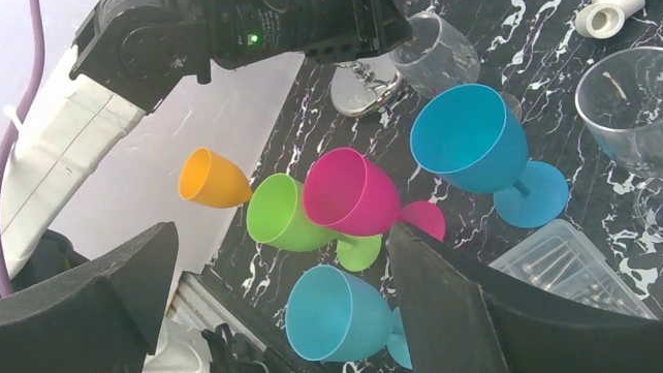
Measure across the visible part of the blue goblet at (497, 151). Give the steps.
Physical span ≈ 6.8 cm
Edges: (472, 191), (517, 121)
Span in the image = √((517 − 472)² + (191 − 121)²) = 83 px
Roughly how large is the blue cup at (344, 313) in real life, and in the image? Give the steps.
Physical span ≈ 9.9 cm
Edges: (286, 313), (390, 313)
Span in the image = 390 − 286 = 104 px
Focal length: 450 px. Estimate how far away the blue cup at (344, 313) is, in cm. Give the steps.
Depth = focal length × physical span ÷ span in the image = 450 × 9.9 ÷ 104 = 42.8 cm
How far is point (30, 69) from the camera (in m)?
0.67
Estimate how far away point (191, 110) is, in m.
0.83
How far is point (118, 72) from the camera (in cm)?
28.8
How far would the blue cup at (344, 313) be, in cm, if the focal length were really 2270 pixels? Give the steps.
Depth = focal length × physical span ÷ span in the image = 2270 × 9.9 ÷ 104 = 216.1 cm
